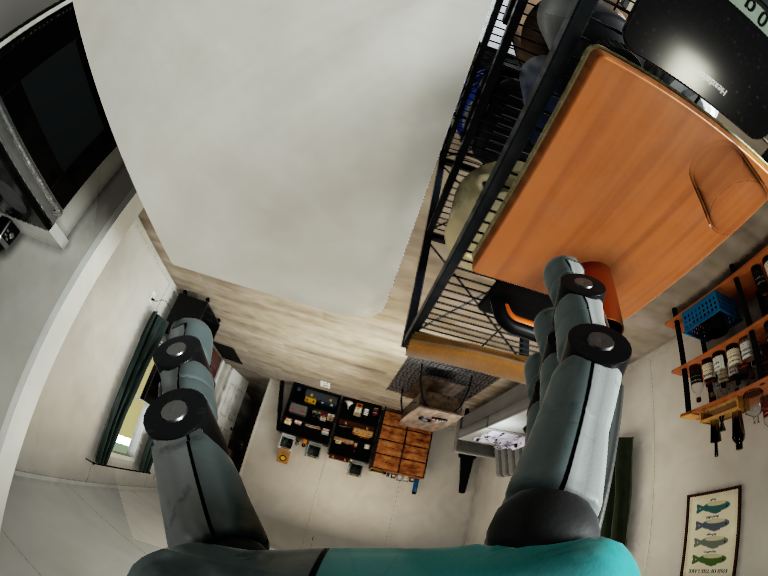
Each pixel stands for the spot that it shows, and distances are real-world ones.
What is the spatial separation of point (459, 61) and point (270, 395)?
19.135 ft

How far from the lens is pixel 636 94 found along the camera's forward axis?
23.2 cm

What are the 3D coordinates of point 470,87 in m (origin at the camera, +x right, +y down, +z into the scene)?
(0.240, -0.555, 0.906)

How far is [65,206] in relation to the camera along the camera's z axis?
1178mm

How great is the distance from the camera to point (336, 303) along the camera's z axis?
103.6 cm

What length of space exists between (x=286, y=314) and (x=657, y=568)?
12.508 feet

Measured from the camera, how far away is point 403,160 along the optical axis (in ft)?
1.89

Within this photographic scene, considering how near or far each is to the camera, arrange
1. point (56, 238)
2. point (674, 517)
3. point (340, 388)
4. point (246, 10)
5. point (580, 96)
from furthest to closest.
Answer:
point (340, 388) → point (674, 517) → point (56, 238) → point (246, 10) → point (580, 96)

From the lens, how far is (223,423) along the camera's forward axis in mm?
5533

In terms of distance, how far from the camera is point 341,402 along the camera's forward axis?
17.751 ft

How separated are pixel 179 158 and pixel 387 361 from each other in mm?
3382

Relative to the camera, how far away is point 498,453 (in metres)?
4.27

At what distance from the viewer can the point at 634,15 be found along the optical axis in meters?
0.18

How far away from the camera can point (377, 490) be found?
506.8 cm

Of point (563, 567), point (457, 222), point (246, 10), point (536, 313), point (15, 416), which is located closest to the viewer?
point (563, 567)

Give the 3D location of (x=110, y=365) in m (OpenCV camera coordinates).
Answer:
(-2.383, 0.675, 2.575)

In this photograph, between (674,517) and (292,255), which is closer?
(292,255)

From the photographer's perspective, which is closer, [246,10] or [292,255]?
[246,10]

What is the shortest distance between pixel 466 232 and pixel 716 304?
2226 millimetres

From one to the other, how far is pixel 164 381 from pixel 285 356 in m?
4.65

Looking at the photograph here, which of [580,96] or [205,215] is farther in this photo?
[205,215]

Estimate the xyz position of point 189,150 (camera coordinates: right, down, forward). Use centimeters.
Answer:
(-39.1, -27.6, 64.0)

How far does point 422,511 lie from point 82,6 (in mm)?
6177
